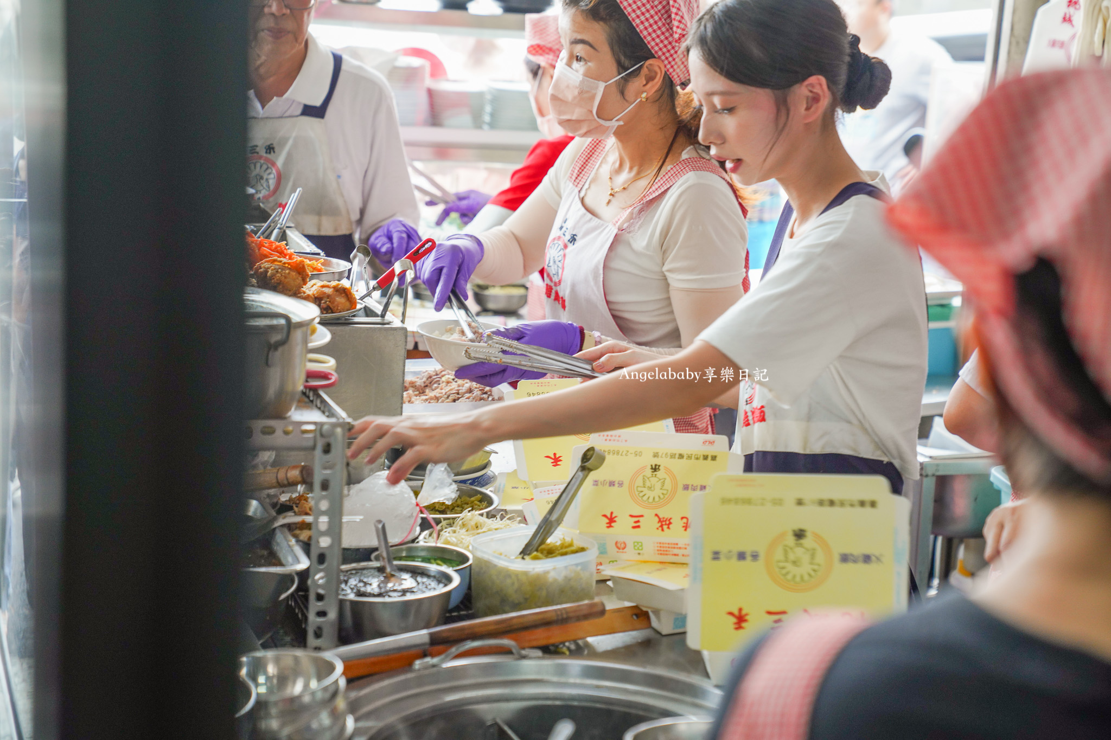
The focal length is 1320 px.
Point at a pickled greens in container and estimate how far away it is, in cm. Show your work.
Pixel: (530, 575)
Edge pixels: (471, 577), (593, 565)
Apparent span = √((593 − 471)² + (577 − 565)²) = 123 px
Actual span ≈ 13.9 cm
Depth = focal length × actual span ÷ apparent span = 1320 × 13.9 ÷ 123 = 149.2 cm
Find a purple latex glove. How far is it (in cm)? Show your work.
Pixel: (531, 336)
Edge pixels: (455, 376), (578, 325)
Apparent span = √((578 − 455)² + (376 − 325)²) = 133 px
Actual span ≈ 20.5 cm
Depth = focal length × actual span ÷ apparent span = 1320 × 20.5 ÷ 133 = 203.5 cm
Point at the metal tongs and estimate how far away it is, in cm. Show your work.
Pixel: (530, 357)
Edge pixels: (465, 348), (604, 374)
Apparent span = √((604 − 465)² + (374 − 348)²) = 141 px
Actual span ≈ 19.8 cm
Depth = focal length × actual span ÷ apparent span = 1320 × 19.8 ÷ 141 = 185.4 cm
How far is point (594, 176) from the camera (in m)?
2.279
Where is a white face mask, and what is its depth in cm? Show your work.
Pixel: (582, 102)
Edge pixels: (556, 64), (611, 134)
Apparent span = √((611 − 556)² + (134 − 64)²) = 89 px
Actual span ≈ 14.5 cm
Depth = focal length × actual span ÷ apparent span = 1320 × 14.5 ÷ 89 = 215.1 cm
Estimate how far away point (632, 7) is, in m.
2.014
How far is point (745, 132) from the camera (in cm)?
166.8
